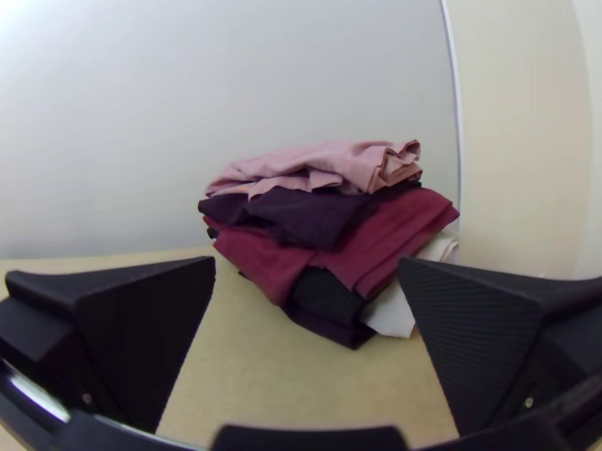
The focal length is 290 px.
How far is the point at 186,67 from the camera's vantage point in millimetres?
507

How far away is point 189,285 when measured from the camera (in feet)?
0.276

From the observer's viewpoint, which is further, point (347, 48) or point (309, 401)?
point (347, 48)

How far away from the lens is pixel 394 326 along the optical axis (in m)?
0.253

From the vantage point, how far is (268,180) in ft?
1.146

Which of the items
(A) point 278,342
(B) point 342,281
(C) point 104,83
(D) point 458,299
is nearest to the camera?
(D) point 458,299

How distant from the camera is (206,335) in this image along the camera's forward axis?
11.76 inches

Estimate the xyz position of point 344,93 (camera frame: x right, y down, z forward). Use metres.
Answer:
(0.096, -0.288, 0.578)

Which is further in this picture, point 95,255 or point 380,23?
point 95,255

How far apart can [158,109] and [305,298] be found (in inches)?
19.84

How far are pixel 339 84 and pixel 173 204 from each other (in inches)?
17.85

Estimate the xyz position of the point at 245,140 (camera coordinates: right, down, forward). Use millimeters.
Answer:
(-118, -176, 578)

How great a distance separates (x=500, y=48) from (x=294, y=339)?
681mm

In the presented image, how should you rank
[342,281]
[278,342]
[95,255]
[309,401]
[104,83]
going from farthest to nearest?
[95,255] > [104,83] > [278,342] > [342,281] > [309,401]

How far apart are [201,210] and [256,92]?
0.951ft

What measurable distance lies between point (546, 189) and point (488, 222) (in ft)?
0.668

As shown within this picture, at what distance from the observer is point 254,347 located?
279 millimetres

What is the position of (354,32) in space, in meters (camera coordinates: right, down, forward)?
(0.120, -0.432, 0.534)

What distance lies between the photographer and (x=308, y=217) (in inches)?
10.80

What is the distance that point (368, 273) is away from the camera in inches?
9.67

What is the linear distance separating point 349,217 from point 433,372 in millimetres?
164

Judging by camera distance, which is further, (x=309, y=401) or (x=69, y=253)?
(x=69, y=253)

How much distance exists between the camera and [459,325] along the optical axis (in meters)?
0.066
